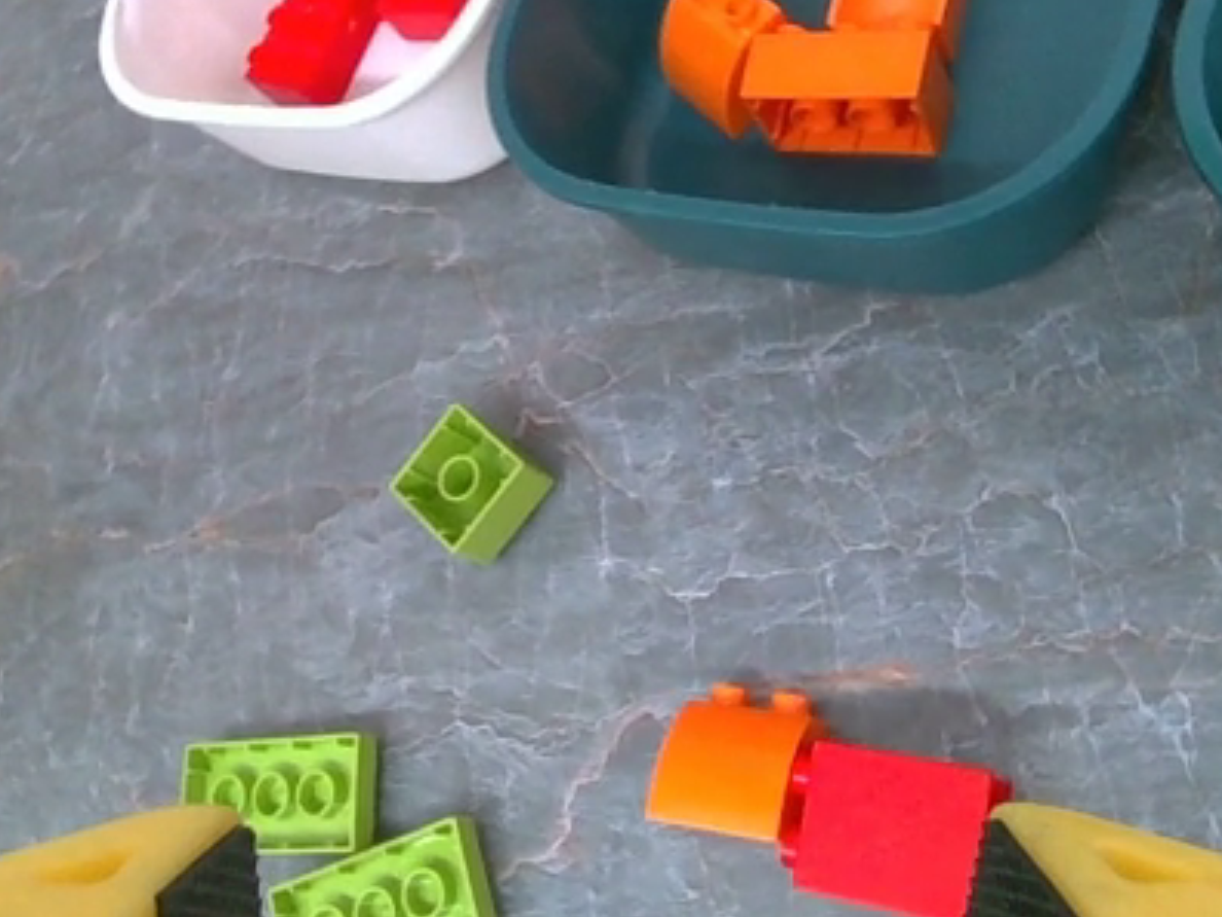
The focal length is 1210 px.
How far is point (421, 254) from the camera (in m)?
0.398
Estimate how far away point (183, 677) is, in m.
0.387
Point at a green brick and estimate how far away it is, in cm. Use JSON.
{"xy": [399, 903], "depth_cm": 31.8}
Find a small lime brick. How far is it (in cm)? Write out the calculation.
Position in the image: (467, 486)
Edge pixels: (420, 448), (520, 530)
Apparent span = sqrt((520 - 420)**2 + (530 - 448)**2) = 129 px
Physical span ~ 3.7 cm
Depth = focal length * physical span / apparent span = 1210 * 3.7 / 129 = 34.7 cm
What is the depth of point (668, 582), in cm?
32.4
